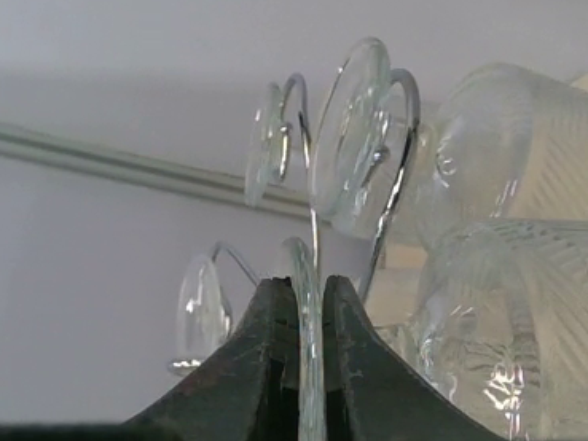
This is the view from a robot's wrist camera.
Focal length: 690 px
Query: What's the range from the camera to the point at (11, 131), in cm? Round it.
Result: 82 cm
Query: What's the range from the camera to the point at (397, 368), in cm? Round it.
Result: 9 cm
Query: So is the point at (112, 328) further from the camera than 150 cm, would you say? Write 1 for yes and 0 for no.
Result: 0
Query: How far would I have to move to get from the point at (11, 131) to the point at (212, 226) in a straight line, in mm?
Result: 267 mm
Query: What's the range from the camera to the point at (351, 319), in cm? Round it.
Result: 12 cm
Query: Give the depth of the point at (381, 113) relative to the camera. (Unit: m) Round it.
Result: 0.19 m
